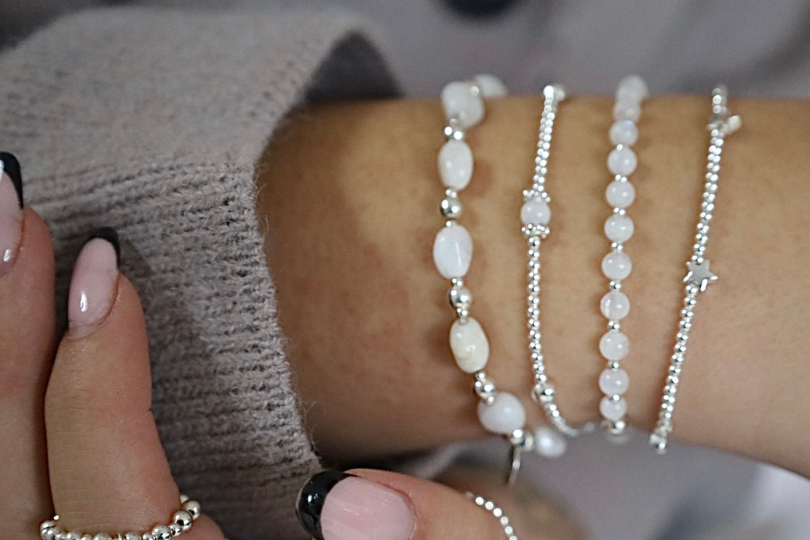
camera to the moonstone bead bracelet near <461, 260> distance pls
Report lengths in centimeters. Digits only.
18.4
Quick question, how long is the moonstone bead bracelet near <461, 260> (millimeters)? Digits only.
63
